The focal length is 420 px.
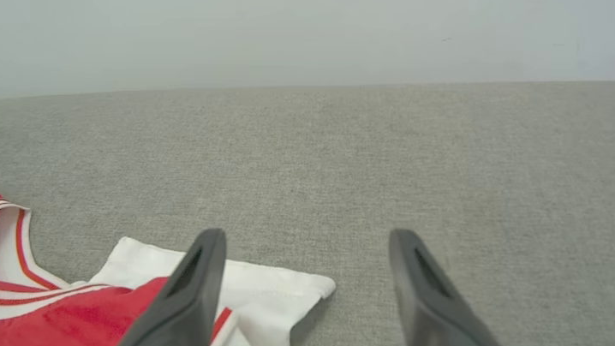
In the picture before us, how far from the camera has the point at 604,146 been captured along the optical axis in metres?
0.311

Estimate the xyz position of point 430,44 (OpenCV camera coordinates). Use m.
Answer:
(0.157, -0.164, 0.557)

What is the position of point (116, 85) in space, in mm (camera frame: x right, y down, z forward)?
(-286, -131, 639)

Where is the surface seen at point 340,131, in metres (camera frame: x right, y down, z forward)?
(0.027, -0.034, 0.346)

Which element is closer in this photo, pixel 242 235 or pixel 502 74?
pixel 242 235

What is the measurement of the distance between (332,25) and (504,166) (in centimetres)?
33.3

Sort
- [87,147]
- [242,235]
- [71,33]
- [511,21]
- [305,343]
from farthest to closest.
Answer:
1. [71,33]
2. [511,21]
3. [87,147]
4. [242,235]
5. [305,343]

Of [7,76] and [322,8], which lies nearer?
[322,8]

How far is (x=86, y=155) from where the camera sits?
34.6 cm

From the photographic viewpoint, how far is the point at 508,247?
23.8 centimetres

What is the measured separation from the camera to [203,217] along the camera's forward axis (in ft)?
0.898

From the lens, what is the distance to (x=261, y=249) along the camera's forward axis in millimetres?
248

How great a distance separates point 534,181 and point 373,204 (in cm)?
11.0

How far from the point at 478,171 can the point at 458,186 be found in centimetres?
2.4

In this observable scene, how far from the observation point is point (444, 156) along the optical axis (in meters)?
0.308

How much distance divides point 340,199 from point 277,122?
4.64 inches

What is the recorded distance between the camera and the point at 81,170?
1.073ft

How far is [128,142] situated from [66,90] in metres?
0.383

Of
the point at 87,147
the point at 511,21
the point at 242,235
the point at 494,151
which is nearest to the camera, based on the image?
the point at 242,235

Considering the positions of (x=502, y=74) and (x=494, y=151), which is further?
(x=502, y=74)

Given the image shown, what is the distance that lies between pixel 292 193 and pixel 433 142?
0.119m

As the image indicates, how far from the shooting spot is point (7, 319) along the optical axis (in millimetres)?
185

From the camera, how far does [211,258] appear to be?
0.094 m
